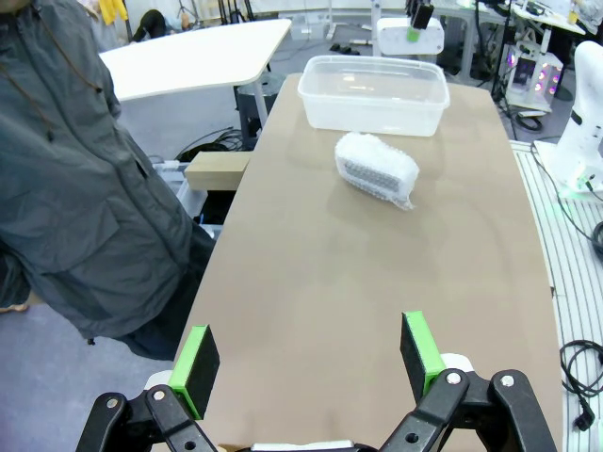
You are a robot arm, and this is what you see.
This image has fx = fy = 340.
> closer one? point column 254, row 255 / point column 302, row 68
point column 254, row 255
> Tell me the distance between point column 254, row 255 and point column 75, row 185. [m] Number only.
0.31
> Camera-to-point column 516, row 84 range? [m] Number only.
2.19
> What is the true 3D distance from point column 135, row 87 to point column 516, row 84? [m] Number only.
2.65
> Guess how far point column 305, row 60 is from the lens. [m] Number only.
2.92
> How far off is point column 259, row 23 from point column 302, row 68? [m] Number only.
1.66
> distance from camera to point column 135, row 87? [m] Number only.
1.05
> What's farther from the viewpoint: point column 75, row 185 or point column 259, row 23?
point column 259, row 23
